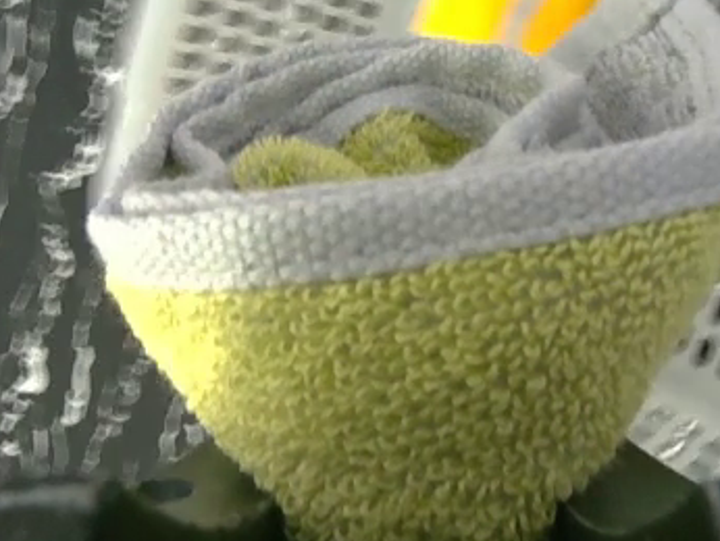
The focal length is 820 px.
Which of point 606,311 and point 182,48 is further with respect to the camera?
point 182,48

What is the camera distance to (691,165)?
0.066 meters

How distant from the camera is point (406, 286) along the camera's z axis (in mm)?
65

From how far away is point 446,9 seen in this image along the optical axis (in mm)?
269

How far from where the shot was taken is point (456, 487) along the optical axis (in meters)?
0.072

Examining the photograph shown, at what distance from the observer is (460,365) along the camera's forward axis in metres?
0.067

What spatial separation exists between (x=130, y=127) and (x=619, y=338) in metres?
0.276

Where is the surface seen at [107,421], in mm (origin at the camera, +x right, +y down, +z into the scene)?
(-148, 88, 501)

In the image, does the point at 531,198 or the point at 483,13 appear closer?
the point at 531,198

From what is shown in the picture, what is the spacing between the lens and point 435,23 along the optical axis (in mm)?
276

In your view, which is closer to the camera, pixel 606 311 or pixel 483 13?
pixel 606 311

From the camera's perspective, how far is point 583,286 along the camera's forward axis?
2.61 inches

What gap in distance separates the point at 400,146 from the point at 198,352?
0.039 meters

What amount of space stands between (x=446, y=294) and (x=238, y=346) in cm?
1.9

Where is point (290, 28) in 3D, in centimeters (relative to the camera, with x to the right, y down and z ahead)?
(-2.8, -9.7, 32.5)

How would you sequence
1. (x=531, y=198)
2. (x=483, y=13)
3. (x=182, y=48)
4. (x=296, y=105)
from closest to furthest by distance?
(x=531, y=198) < (x=296, y=105) < (x=483, y=13) < (x=182, y=48)

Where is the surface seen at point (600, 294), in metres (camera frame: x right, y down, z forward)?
(0.020, 0.002, 0.067)

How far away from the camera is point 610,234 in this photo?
0.065 meters

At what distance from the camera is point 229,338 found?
71 millimetres

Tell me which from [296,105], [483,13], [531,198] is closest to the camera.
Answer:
[531,198]

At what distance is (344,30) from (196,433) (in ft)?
0.761

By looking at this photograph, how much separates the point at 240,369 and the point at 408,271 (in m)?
0.018

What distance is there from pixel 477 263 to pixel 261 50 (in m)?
0.279
